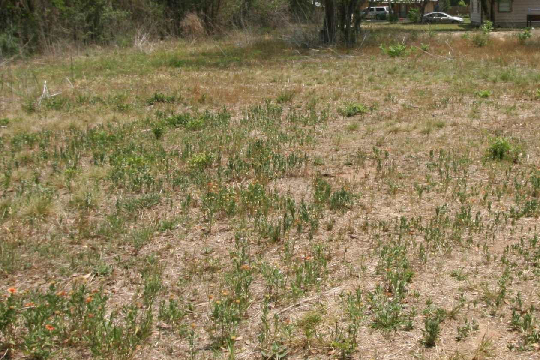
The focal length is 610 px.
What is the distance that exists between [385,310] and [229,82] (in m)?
11.1

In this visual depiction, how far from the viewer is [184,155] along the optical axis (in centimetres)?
770

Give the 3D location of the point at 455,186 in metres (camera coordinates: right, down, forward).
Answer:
(1.90, 0.08, 6.02)

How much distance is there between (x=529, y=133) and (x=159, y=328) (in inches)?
238

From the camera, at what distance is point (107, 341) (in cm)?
389

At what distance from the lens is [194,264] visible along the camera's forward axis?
15.9 feet

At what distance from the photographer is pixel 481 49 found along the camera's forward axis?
1985 cm

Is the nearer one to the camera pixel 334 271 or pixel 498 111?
pixel 334 271

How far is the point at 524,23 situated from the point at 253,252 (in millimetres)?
41985

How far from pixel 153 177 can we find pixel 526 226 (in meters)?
3.95

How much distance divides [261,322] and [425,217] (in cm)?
204

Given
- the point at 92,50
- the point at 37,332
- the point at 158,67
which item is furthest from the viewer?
the point at 92,50

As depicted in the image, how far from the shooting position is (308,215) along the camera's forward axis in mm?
5502

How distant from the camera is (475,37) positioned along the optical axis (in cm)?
2371

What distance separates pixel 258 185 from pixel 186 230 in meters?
1.06

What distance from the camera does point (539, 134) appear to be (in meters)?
7.97

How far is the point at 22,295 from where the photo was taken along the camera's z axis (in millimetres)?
4660

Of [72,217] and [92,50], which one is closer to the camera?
[72,217]

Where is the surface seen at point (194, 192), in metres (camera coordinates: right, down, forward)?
(-0.70, 0.10, 6.51)

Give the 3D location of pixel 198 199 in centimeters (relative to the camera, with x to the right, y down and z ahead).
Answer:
(-63, 17, 627)

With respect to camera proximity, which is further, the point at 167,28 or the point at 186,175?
the point at 167,28

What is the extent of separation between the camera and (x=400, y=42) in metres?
21.9

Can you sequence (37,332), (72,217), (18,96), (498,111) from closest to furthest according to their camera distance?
(37,332), (72,217), (498,111), (18,96)
